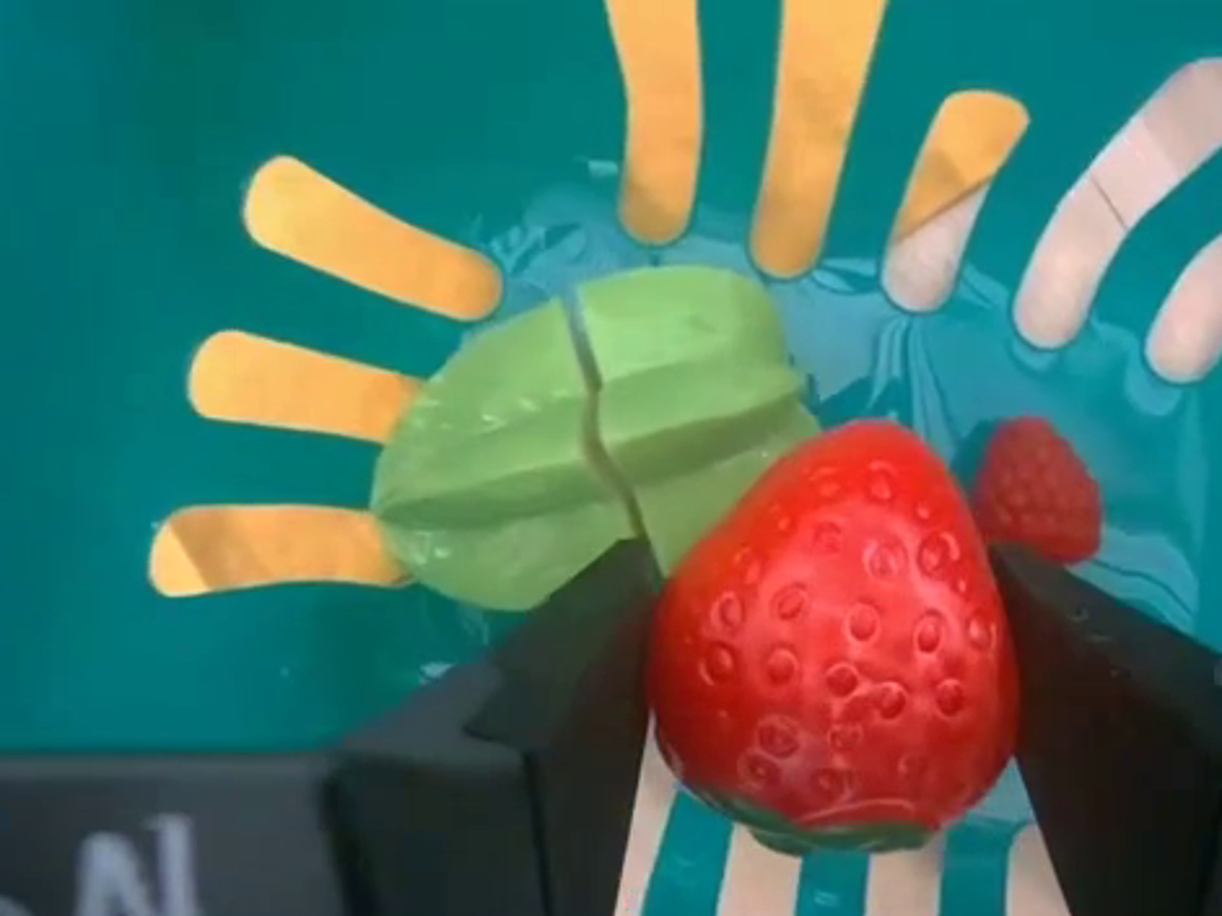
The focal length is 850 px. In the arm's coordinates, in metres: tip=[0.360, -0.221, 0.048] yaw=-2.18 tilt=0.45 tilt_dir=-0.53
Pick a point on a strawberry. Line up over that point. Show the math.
Strawberry: pixel (839, 639)
Going straight down, the gripper lands at: (813, 610)
Gap right in the image: about 0.001 m
Gap up in the image: about -0.002 m
Image right, in the arm's axes = (cos(yaw), sin(yaw)) = (cos(-2.18), sin(-2.18)) = (-0.572, -0.820)
Image up, in the arm's axes = (-sin(yaw), cos(yaw)) = (0.820, -0.572)
Move = gap right * image right + gap up * image up = 0.001 * (-0.572, -0.820) + (-0.002) * (0.820, -0.572) = (-0.002, 0.000) m
Goal = tip + move = (0.360, -0.221) + (-0.002, 0.000) = (0.358, -0.221) m
Distance to move = sqrt((-0.002)^2 + 0.000^2) = 0.002 m
Lined up before moving (within 0.02 m)? 0.002 < 0.02, so yes
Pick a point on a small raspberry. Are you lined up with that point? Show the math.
Small raspberry: pixel (1028, 486)
Going straight down, the gripper lands at: (813, 610)
Gap right in the image: about 0.042 m
Gap up in the image: about 0.018 m
Image right, in the arm's axes = (cos(yaw), sin(yaw)) = (cos(-2.18), sin(-2.18)) = (-0.572, -0.820)
Image up, in the arm's axes = (-sin(yaw), cos(yaw)) = (0.820, -0.572)
Move = gap right * image right + gap up * image up = 0.042 * (-0.572, -0.820) + 0.018 * (0.820, -0.572) = (-0.009, -0.045) m
Goal = tip + move = (0.360, -0.221) + (-0.009, -0.045) = (0.351, -0.266) m
Distance to move = sqrt((-0.009)^2 + (-0.045)^2) = 0.046 m
Lined up (within 0.02 m)? 0.046 >= 0.02, so no
